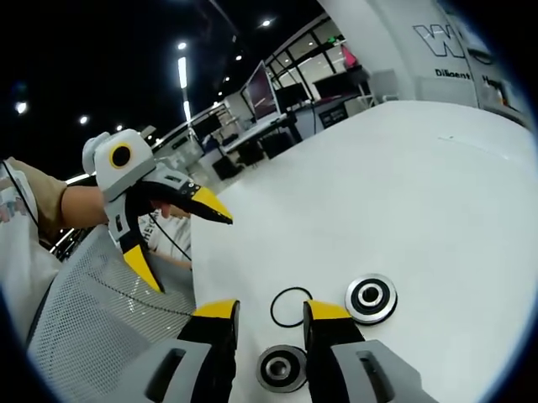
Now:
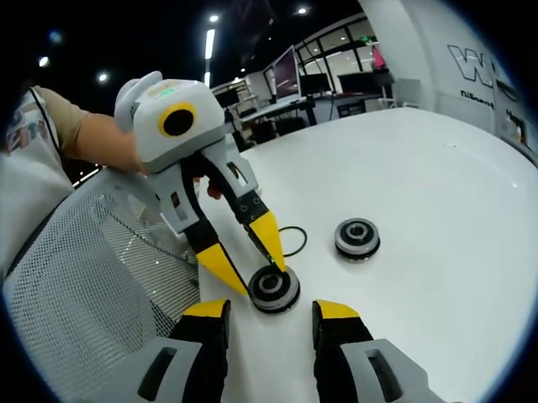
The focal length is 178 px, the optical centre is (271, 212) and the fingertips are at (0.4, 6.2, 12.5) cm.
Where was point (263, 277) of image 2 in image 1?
[269, 362]
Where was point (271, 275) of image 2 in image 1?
[278, 360]
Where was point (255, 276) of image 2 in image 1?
[262, 359]
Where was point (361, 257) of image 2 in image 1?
[377, 323]
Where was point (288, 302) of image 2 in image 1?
[298, 386]
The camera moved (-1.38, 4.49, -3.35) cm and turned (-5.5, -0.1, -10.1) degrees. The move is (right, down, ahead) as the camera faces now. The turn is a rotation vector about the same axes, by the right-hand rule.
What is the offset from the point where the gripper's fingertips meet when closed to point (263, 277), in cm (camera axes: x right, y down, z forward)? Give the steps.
Match in image 1: (269, 362)
Lens distortion: too large to triangulate
Depth ~ 13.9 cm
Right of the camera ~ -0.6 cm
Down from the camera ~ 5.3 cm
From the fingertips = (right, down, depth) - fingertips = (-0.6, 5.3, 13.9) - (0.4, 6.2, 12.5) = (-1.0, -0.9, 1.4) cm
Would the fingertips close on that exact spot? maybe
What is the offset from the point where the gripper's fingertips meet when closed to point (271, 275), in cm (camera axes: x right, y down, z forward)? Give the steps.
Match in image 1: (278, 360)
Lens distortion: too large to triangulate
Depth ~ 13.8 cm
Right of the camera ~ 0.1 cm
Down from the camera ~ 5.1 cm
From the fingertips = (right, down, depth) - fingertips = (0.1, 5.1, 13.8) - (0.4, 6.2, 12.5) = (-0.3, -1.1, 1.3) cm
Would the fingertips close on that exact spot? maybe
